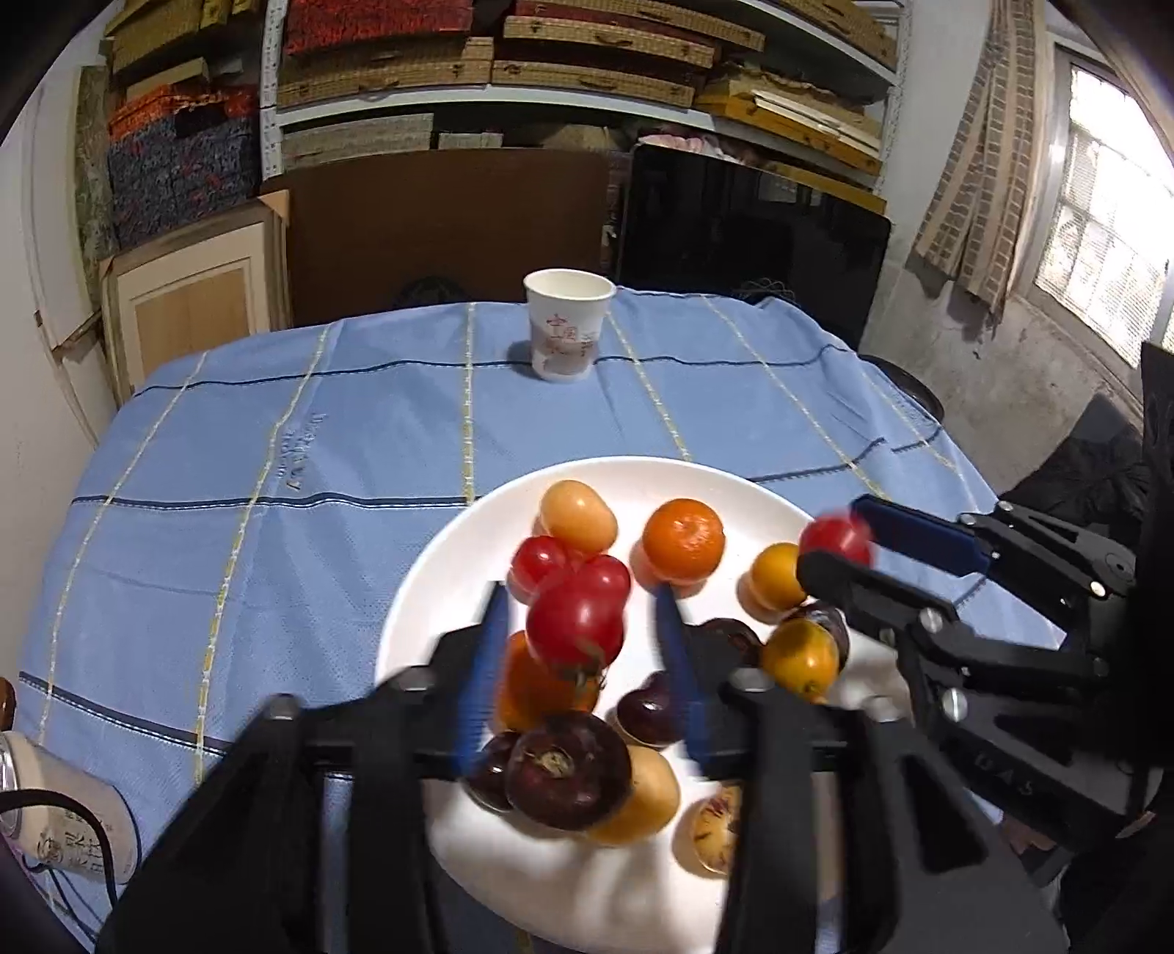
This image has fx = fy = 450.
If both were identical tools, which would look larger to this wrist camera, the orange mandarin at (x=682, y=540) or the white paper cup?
the orange mandarin
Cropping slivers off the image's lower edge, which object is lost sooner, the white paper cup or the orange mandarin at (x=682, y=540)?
the orange mandarin
